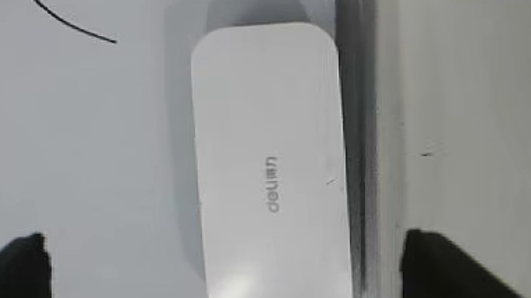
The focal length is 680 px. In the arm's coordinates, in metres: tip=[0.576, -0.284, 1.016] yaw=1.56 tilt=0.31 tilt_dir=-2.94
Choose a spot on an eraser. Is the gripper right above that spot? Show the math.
Eraser: at (271, 178)
Where the gripper would land: (240, 151)
Offset right in the picture ≈ 0.012 m
Offset up in the picture ≈ -0.010 m
Picture right, in the arm's axes = (cos(yaw), sin(yaw)) = (cos(1.56), sin(1.56)) = (0.011, 1.000)
Picture up, in the arm's axes = (-sin(yaw), cos(yaw)) = (-1.000, 0.011)
Move = offset right × picture right + offset up × picture up = 0.012 × (0.011, 1.000) + (-0.010) × (-1.000, 0.011) = (0.010, 0.012) m
Goal = tip + move = (0.576, -0.284) + (0.010, 0.012) = (0.586, -0.272) m
Length of the move = √(0.010² + 0.012²) = 0.016 m
Lined up (within 0.02 m)? 0.016 < 0.02, so yes
